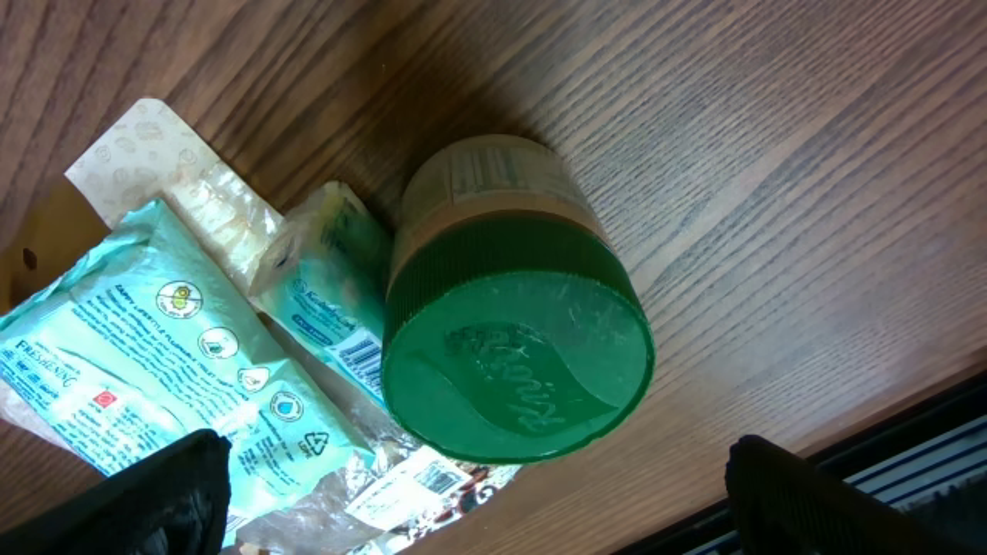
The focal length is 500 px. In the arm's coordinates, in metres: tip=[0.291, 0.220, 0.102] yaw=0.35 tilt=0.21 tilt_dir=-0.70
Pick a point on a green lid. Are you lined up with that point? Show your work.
Green lid: at (518, 347)
Where the gripper would land: (477, 362)
Error right in the picture ≈ 0.010 m
Error up in the picture ≈ 0.004 m
Picture right, in the arm's axes = (cos(yaw), sin(yaw)) = (cos(0.35), sin(0.35)) = (0.939, 0.343)
Picture up, in the arm's axes = (-sin(yaw), cos(yaw)) = (-0.343, 0.939)
Move = error right * picture right + error up * picture up = 0.010 * (0.939, 0.343) + 0.004 * (-0.343, 0.939) = (0.008, 0.007) m
Goal = tip + move = (0.291, 0.220) + (0.008, 0.007) = (0.299, 0.227) m
Distance to move = sqrt(0.008^2 + 0.007^2) = 0.011 m
Lined up (within 0.02 m)? 0.011 < 0.02, so yes
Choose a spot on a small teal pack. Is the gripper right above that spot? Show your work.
Small teal pack: at (145, 361)
Where the gripper would land: (477, 362)
Error right in the picture ≈ -0.108 m
Error up in the picture ≈ -0.037 m
Picture right, in the arm's axes = (cos(yaw), sin(yaw)) = (cos(0.35), sin(0.35)) = (0.939, 0.343)
Picture up, in the arm's axes = (-sin(yaw), cos(yaw)) = (-0.343, 0.939)
Move = error right * picture right + error up * picture up = -0.108 * (0.939, 0.343) + (-0.037) * (-0.343, 0.939) = (-0.089, -0.072) m
Goal = tip + move = (0.291, 0.220) + (-0.089, -0.072) = (0.202, 0.148) m
Distance to move = sqrt((-0.089)^2 + (-0.072)^2) = 0.114 m
Lined up (within 0.02 m)? 0.114 >= 0.02, so no
